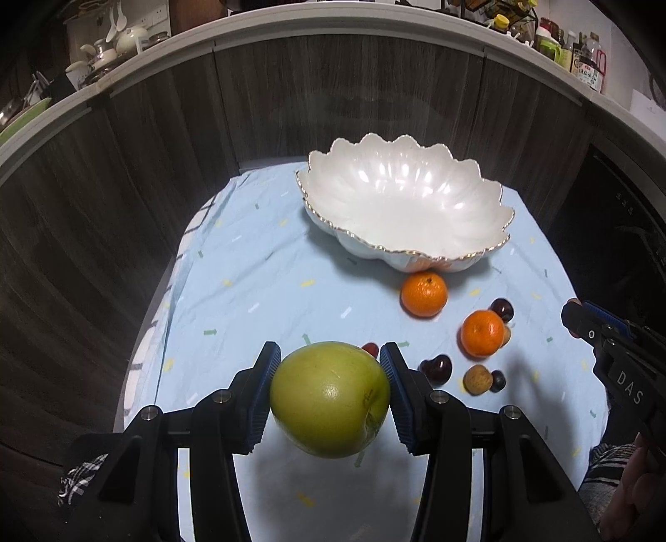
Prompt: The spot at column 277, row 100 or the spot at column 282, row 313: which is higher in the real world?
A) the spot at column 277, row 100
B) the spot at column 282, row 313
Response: A

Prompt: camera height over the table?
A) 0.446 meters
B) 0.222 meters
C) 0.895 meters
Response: B

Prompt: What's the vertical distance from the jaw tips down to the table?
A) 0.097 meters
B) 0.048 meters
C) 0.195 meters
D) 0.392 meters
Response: A

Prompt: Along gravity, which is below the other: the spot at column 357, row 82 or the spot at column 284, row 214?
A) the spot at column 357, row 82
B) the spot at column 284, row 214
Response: B

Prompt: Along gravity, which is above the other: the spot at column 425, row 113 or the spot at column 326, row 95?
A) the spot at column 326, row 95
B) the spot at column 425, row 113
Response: A

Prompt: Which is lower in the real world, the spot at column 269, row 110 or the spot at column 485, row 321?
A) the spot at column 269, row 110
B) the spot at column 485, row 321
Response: B

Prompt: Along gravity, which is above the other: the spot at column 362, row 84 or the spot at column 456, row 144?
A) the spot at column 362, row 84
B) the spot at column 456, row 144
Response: A

